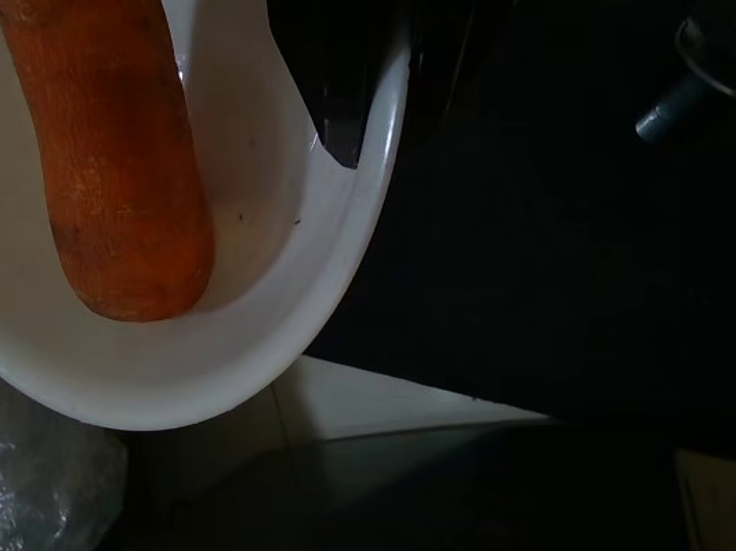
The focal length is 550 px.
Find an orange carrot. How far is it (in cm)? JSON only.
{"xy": [105, 111], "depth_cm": 10.5}
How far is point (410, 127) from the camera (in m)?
0.078
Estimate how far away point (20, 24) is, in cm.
10.5
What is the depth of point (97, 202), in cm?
11.0
